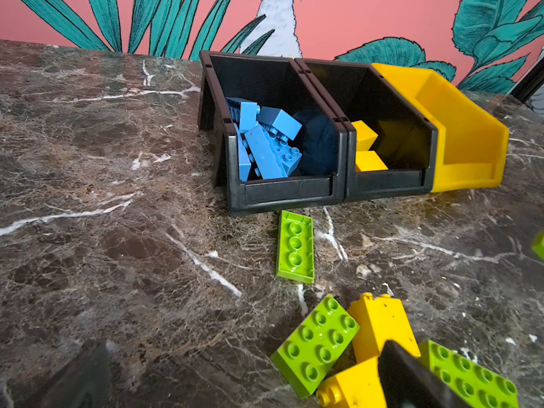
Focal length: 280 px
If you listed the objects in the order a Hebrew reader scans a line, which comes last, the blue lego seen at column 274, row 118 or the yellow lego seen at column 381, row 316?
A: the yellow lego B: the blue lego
B
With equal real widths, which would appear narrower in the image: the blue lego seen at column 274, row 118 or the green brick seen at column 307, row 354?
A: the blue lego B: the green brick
A
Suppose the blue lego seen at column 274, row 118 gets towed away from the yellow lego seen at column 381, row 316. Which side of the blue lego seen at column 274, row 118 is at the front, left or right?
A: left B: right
A
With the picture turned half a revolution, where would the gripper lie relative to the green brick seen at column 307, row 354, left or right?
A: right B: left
A
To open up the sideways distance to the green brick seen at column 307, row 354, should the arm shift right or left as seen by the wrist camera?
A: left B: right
A
